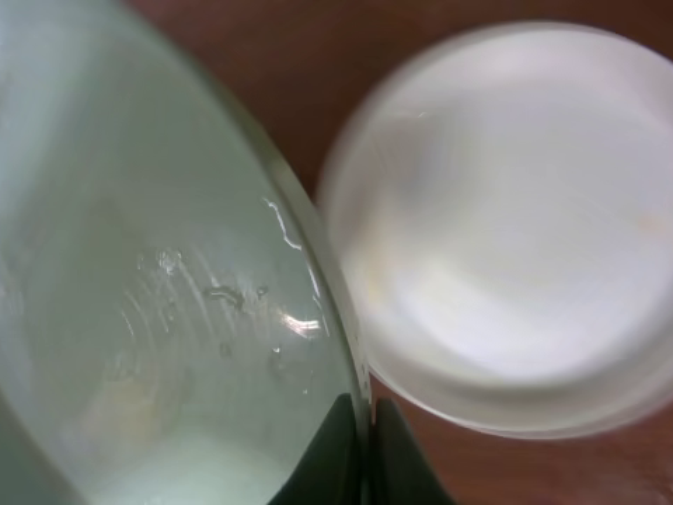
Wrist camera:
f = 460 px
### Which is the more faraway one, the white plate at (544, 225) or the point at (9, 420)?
The white plate at (544, 225).

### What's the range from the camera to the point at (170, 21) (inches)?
14.4in.

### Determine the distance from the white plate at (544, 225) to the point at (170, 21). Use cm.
32.6cm.

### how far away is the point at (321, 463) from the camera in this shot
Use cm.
6.5cm.

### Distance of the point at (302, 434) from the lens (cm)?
11.2cm.

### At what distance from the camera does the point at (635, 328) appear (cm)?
18.6cm.

